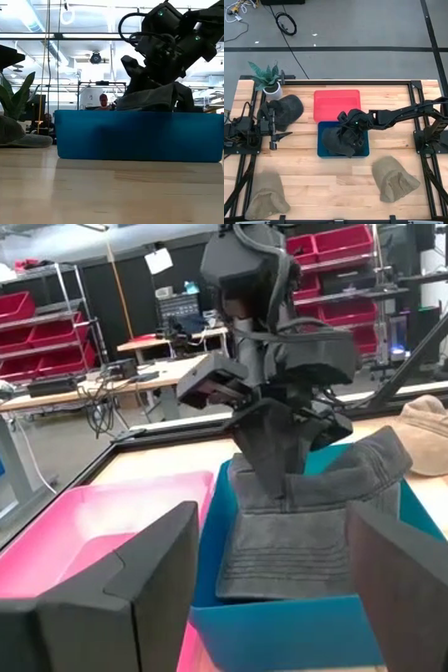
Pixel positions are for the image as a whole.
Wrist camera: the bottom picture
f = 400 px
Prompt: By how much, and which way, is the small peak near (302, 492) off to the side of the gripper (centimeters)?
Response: right by 4.3

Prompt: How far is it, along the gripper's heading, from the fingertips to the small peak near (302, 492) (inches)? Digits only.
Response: 8.0

